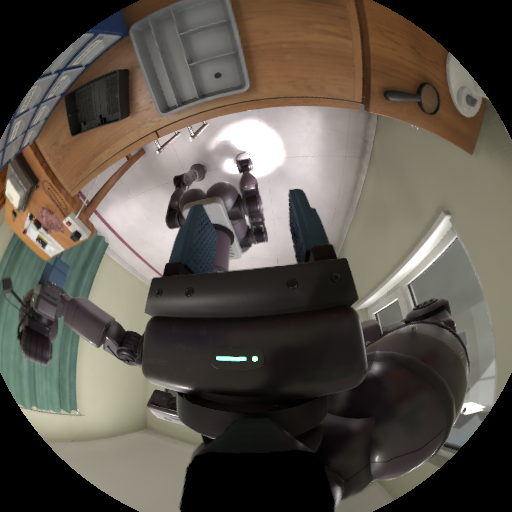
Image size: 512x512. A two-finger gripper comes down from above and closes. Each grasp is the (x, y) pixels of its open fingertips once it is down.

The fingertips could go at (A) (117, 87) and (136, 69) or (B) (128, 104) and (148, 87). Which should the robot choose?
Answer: A

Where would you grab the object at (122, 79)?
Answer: [[115, 83], [138, 89]]

